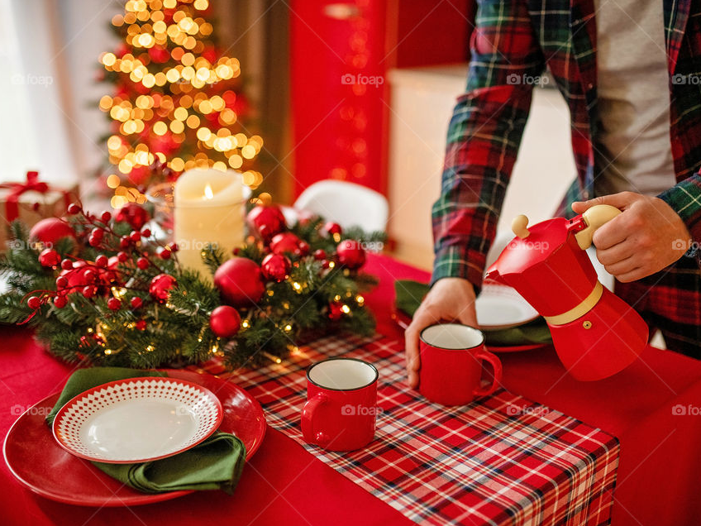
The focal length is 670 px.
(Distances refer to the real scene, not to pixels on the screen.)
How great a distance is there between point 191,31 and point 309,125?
37.7 inches

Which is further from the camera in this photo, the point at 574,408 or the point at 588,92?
the point at 588,92

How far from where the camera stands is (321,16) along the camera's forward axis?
3.60m

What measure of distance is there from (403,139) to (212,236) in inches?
100

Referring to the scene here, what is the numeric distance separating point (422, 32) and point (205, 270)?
8.91 feet

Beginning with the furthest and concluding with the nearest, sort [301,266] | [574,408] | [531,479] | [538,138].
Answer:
[538,138] → [301,266] → [574,408] → [531,479]

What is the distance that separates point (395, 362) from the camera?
3.44 feet

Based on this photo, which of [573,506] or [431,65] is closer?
[573,506]

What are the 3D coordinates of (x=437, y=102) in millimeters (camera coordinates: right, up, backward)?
(430, 792, -3302)

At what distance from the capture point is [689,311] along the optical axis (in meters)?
1.22

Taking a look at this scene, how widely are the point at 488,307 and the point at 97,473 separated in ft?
2.35

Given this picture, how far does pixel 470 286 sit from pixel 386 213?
33.6 inches

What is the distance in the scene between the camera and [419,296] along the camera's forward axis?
117 centimetres

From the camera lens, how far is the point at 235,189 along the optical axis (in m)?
1.13

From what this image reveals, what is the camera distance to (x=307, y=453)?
0.80 m

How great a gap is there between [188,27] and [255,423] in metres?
2.50

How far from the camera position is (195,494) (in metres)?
0.72

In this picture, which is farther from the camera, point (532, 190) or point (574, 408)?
point (532, 190)

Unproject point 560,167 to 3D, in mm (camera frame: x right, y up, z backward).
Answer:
(940, 428, -3008)

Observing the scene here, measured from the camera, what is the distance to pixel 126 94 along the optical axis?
9.86ft

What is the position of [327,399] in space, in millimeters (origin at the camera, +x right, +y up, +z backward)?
(-27, -160, -785)

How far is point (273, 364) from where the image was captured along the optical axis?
103cm

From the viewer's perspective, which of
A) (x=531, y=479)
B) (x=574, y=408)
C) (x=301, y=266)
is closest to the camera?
(x=531, y=479)
